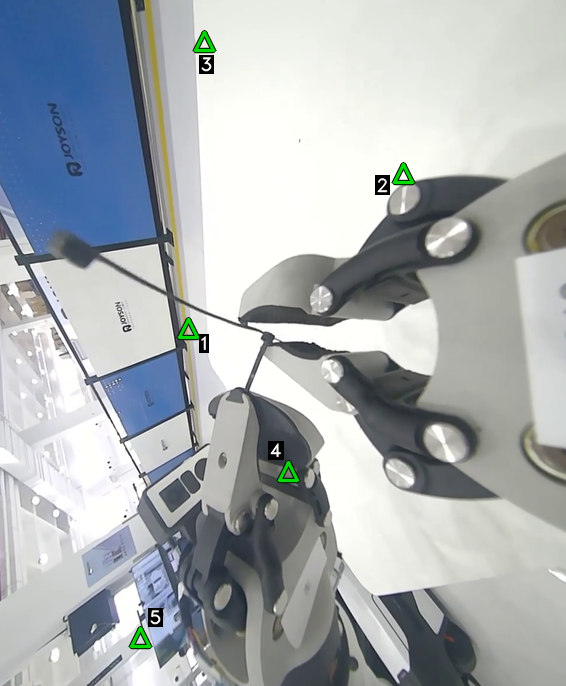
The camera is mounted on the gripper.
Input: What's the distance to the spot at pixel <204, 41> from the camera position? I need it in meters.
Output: 0.30 meters
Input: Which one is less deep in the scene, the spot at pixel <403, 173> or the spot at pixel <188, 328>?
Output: The spot at pixel <403, 173>
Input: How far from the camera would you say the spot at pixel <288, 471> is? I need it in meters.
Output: 0.19 meters
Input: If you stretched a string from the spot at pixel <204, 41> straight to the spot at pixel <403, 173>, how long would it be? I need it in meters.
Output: 0.31 meters
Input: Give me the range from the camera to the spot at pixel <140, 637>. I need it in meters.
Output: 3.82 meters
